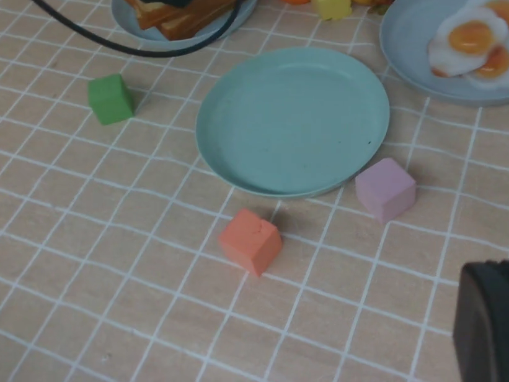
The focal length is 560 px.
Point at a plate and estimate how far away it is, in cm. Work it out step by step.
Pixel: (293, 113)
Endpoints: (196, 122), (388, 122)
Size in the image = 388 - 196 = 192 px
Actual size ~ 18.6 cm
Distance = focal length * actual size / size in the image = 560 * 18.6 / 192 = 54.2 cm
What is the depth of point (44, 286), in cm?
49.4
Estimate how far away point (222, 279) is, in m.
0.47
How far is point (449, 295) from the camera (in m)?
0.43
